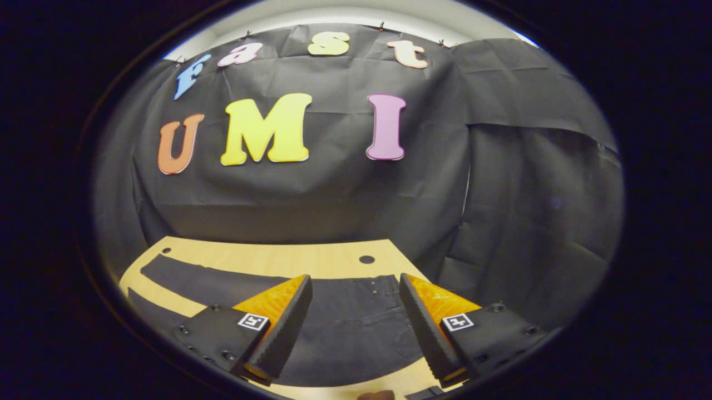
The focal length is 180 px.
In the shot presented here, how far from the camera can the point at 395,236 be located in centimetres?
80.2

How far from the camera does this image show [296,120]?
54.4 centimetres

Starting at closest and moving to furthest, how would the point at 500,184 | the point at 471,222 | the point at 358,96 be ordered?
the point at 358,96 < the point at 500,184 < the point at 471,222

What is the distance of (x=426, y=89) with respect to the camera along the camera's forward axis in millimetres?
622

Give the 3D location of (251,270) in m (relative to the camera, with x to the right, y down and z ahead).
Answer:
(-0.338, 0.240, 0.459)

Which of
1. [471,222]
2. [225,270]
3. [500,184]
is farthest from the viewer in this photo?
[471,222]

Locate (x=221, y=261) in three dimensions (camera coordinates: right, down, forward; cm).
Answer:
(-48.8, 23.4, 47.0)

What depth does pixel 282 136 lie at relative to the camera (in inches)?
21.58

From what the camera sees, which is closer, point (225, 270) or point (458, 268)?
point (225, 270)

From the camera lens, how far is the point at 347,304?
34.7 centimetres

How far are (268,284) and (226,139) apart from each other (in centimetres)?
59.6

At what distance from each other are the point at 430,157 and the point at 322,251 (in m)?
0.649

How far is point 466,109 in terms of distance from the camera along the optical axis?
2.255ft

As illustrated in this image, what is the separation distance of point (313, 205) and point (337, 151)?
0.790ft

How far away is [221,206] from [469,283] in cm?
129.9

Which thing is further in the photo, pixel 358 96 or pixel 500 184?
pixel 500 184

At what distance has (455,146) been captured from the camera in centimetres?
74.4

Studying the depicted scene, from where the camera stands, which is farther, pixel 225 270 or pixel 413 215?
pixel 413 215

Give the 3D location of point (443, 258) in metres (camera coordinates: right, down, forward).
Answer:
(0.504, 0.360, 0.914)

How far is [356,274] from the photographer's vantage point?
19.47 inches

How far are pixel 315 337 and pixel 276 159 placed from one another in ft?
1.968

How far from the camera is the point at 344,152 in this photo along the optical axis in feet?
1.983

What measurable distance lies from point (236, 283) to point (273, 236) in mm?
290
